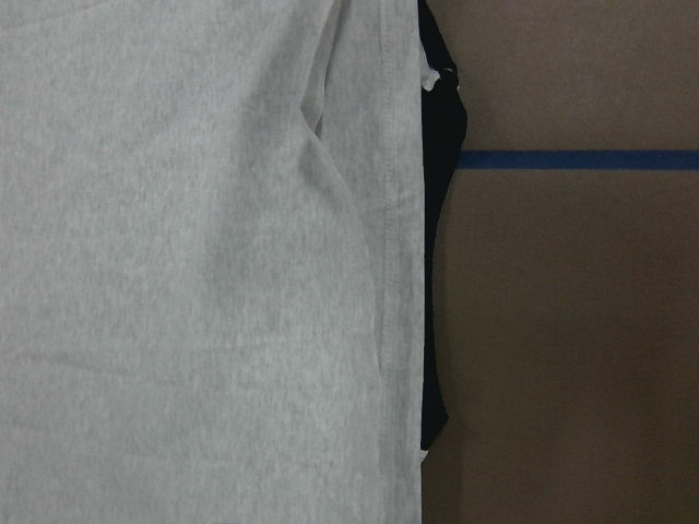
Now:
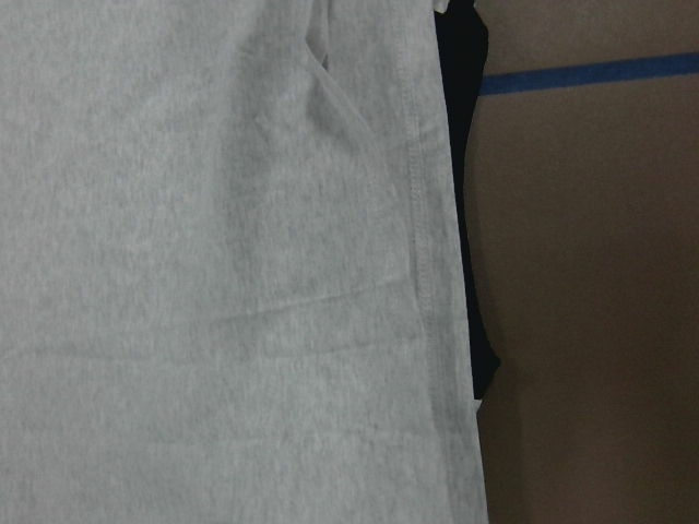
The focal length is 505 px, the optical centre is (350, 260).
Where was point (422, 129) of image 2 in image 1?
[400, 195]
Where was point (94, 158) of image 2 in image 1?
[102, 185]
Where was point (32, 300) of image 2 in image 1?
[33, 310]
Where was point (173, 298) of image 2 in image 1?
[160, 323]
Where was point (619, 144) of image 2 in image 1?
[578, 229]
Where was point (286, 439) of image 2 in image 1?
[250, 465]
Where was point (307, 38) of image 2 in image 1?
[302, 105]
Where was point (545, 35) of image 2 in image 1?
[522, 120]
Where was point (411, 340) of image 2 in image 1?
[369, 389]
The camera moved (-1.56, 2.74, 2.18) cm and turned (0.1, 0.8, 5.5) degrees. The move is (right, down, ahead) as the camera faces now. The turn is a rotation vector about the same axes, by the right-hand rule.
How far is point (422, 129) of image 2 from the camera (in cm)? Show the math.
In image 1: (400, 195)
Lens distortion: small
Corrected for the turn = (400, 195) rotated by (-0.1, -0.8, -5.5) degrees = (386, 192)
Parallax in y = 192 - 129 = 63 px
Pixels from centre = 192 - 260 = -68 px
Depth = (focal length * move down - pixels from centre * move ahead) / parallax = (505 * 2.74 - (-68) * 2.18) / 63 = (1383.7 - (-148.24)) / 63 = 1531.94 / 63 = 24.3 cm
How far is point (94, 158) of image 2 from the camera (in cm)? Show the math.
In image 1: (102, 185)
Lens distortion: small
Corrected for the turn = (102, 185) rotated by (-0.1, -0.8, -5.5) degrees = (87, 210)
Parallax in y = 210 - 158 = 52 px
Pixels from centre = 210 - 260 = -50 px
Depth = (focal length * move down - pixels from centre * move ahead) / parallax = (505 * 2.74 - (-50) * 2.18) / 52 = (1383.7 - (-109)) / 52 = 1492.7 / 52 = 28.7 cm
